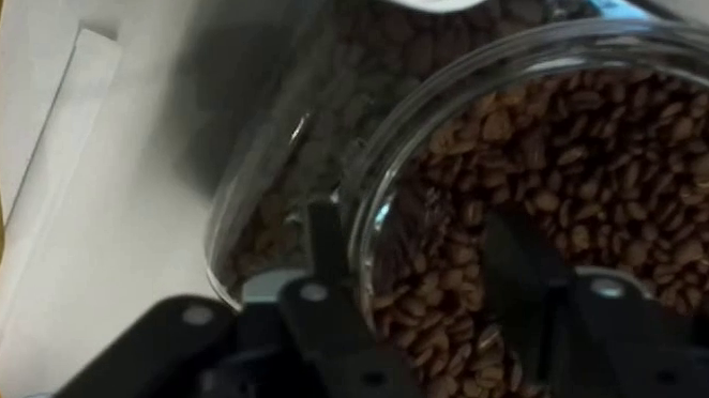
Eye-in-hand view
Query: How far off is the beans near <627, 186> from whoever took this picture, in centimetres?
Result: ~26.7 centimetres
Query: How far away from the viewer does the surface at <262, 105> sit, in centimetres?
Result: ~27.3 centimetres
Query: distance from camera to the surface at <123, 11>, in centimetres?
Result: ~24.2 centimetres
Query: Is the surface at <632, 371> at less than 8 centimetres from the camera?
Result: No
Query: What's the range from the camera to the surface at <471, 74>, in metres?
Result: ~0.187 metres
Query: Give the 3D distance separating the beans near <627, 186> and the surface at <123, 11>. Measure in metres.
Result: ~0.173 metres
